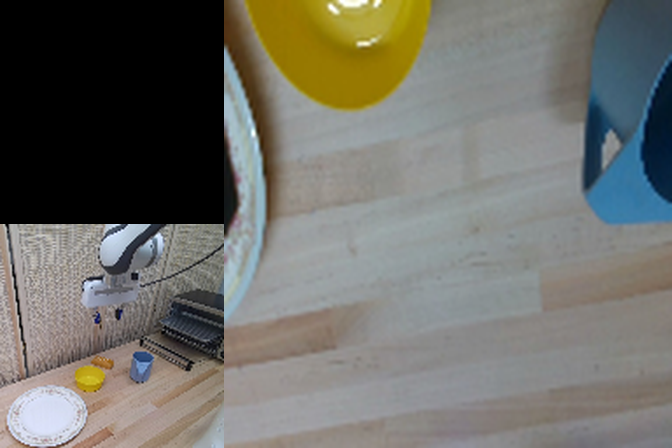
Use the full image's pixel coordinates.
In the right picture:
The bowl at (341, 47) appears at a camera distance of 31.3 cm.
The spot at (418, 260) appears at a camera distance of 38.3 cm.
The spot at (498, 271) appears at a camera distance of 38.7 cm.
The spot at (324, 372) appears at a camera distance of 42.5 cm.
The spot at (267, 40) appears at a camera distance of 28.4 cm.
The spot at (519, 411) appears at a camera distance of 44.1 cm.
